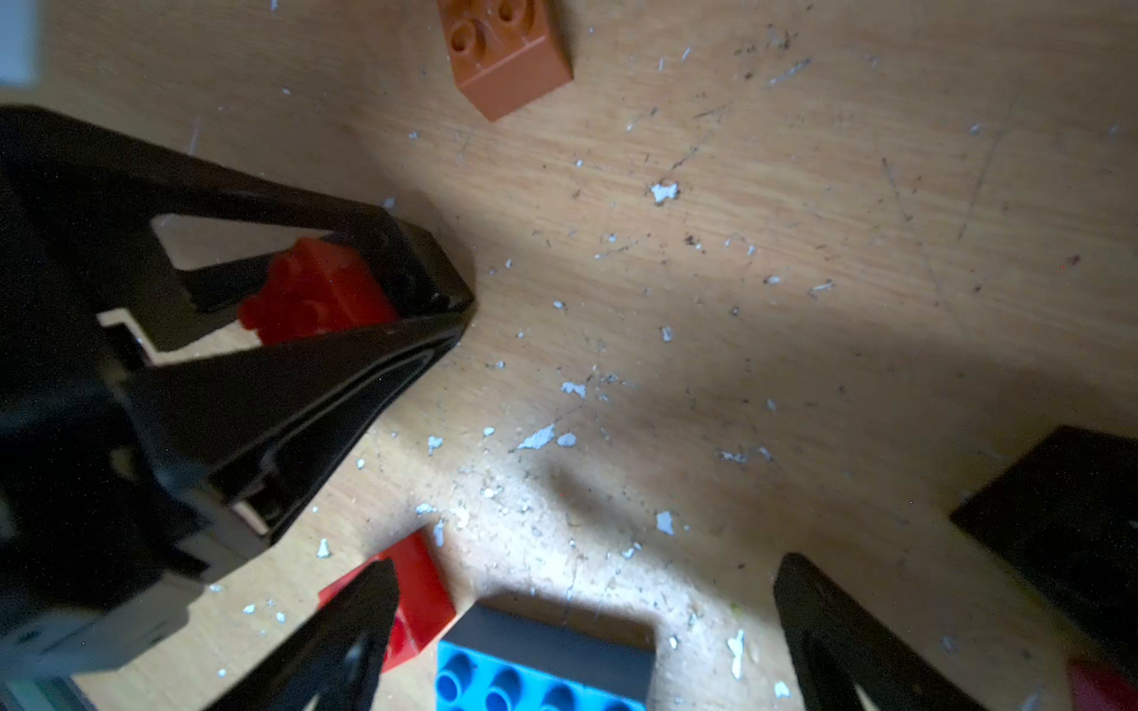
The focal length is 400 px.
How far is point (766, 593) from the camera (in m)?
0.109
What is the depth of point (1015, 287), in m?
0.093
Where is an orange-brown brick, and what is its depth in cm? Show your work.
Location: (504, 40)
Edge pixels: (451, 65), (557, 31)
Span in the image = √((557 − 451)² + (65 − 31)²) = 111 px
Physical span ≈ 3.3 cm
Distance from the camera = focal length × physical span / span in the image = 400 × 3.3 / 111 = 11.9 cm
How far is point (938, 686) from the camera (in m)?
0.061
